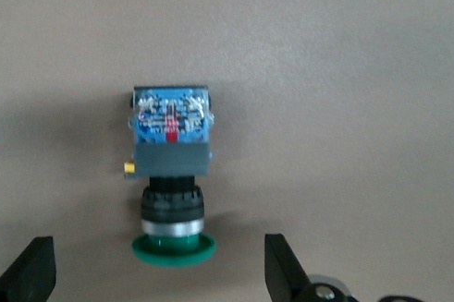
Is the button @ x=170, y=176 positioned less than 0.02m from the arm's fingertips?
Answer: no
